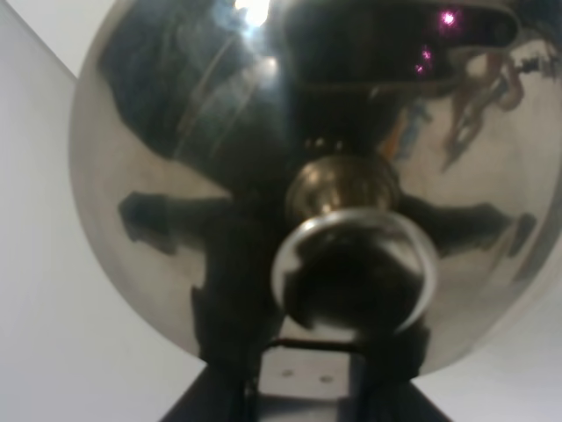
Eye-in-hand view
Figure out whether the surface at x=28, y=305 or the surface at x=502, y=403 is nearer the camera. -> The surface at x=502, y=403
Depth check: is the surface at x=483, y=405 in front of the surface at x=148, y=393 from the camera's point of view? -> Yes
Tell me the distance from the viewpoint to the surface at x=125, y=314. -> 33.6 cm
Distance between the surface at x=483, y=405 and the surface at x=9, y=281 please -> 27.1 cm
